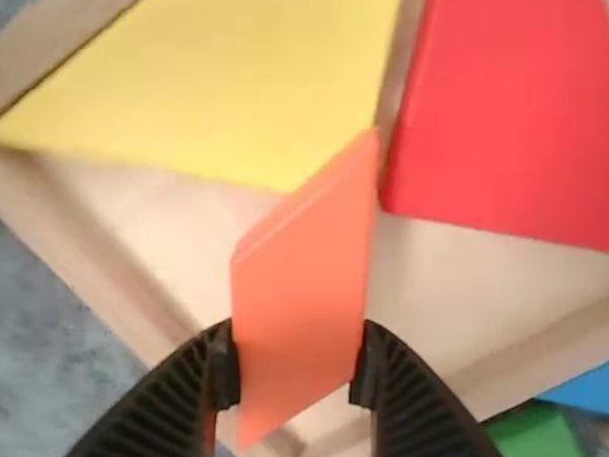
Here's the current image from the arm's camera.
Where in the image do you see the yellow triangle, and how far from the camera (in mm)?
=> (225, 60), 99 millimetres
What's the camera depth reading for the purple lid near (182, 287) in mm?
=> not in frame
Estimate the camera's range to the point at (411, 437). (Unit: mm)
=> 89 millimetres
